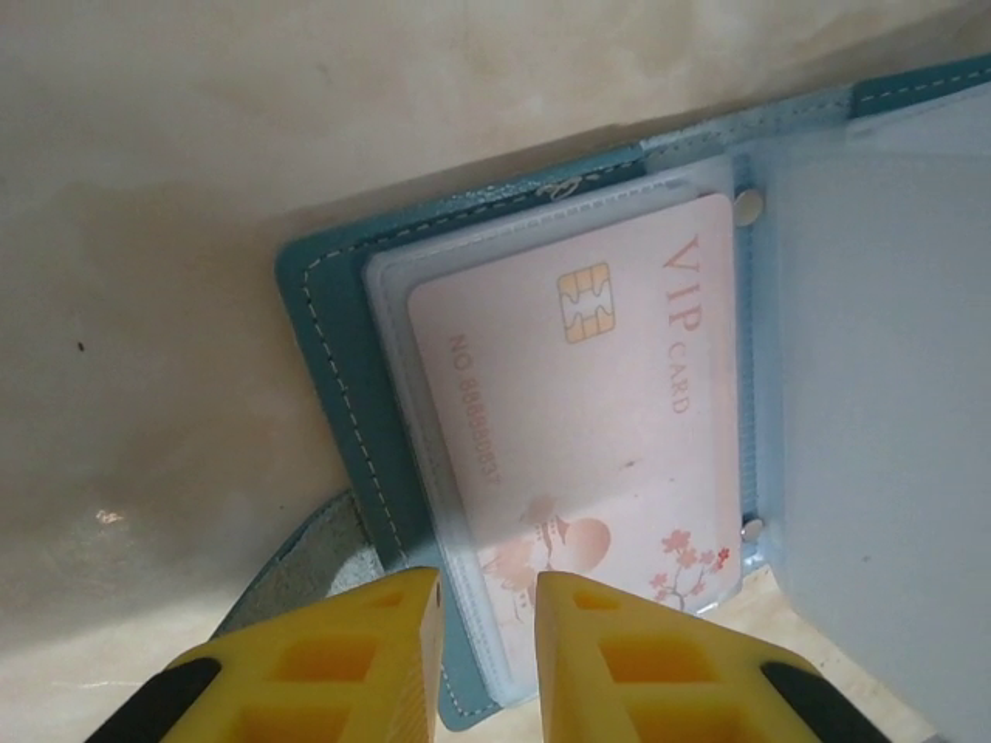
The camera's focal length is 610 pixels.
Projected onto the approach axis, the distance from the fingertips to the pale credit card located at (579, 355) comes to 2 cm.
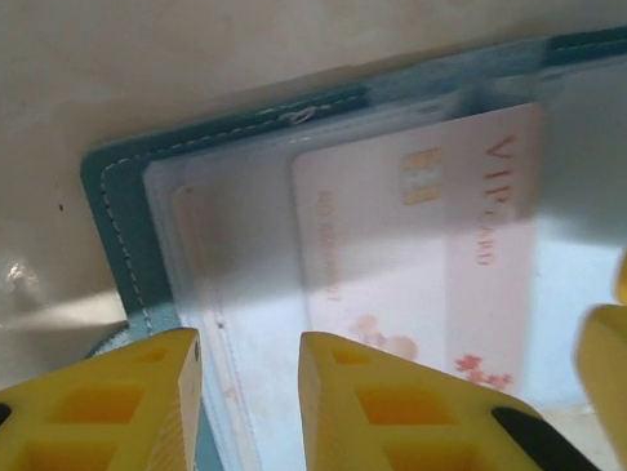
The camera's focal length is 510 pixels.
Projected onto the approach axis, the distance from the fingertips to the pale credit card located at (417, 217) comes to 2 cm.
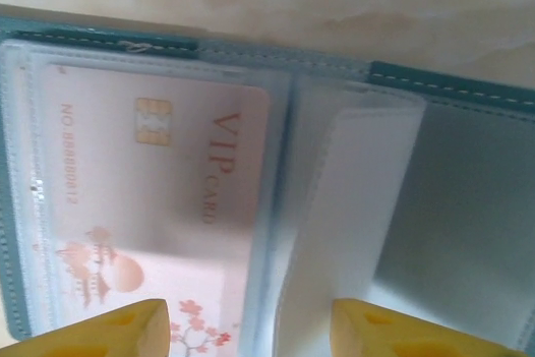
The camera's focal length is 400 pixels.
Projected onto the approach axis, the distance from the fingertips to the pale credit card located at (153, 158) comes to 2 cm.
